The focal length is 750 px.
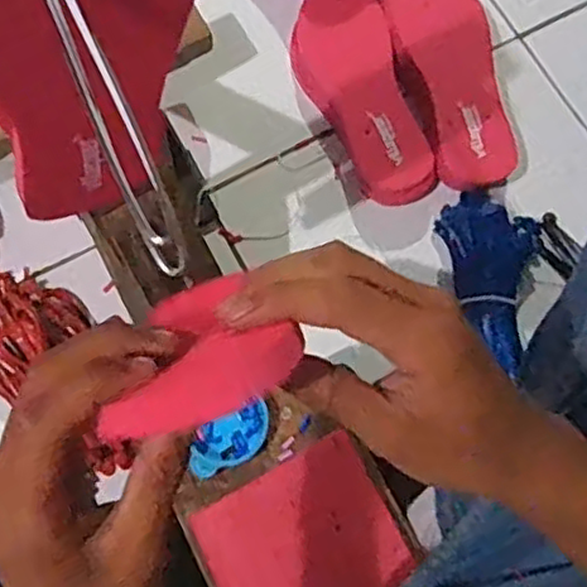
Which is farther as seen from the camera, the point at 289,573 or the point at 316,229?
the point at 316,229

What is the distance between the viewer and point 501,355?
71.7 cm

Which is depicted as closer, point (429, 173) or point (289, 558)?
point (289, 558)

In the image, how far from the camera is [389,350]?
0.944 ft

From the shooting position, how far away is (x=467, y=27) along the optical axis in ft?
2.449

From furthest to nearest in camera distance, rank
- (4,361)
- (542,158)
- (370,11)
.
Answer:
(542,158) → (370,11) → (4,361)

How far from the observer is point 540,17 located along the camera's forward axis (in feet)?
3.455

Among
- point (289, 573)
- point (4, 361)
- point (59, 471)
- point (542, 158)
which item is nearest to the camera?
point (59, 471)

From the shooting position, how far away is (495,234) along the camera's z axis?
742 millimetres

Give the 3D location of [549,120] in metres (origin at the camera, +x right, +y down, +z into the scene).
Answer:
(0.279, -0.191, 0.829)

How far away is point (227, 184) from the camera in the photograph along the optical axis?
2.499 ft

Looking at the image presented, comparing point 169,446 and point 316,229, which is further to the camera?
point 316,229

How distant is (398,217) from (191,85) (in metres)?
0.257

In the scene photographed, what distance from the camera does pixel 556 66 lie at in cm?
80.7

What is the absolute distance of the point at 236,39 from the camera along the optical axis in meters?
0.777

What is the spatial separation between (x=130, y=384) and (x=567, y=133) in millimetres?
696

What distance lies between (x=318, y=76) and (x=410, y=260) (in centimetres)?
21.2

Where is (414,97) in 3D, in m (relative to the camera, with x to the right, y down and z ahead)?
(0.120, -0.196, 0.740)

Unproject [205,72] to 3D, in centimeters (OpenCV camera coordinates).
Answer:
(-9.4, -23.5, 76.8)

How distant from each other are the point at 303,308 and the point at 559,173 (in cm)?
63.8

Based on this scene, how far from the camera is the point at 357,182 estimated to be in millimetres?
767

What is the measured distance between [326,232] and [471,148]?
0.163 m

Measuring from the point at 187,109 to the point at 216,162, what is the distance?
6.6cm
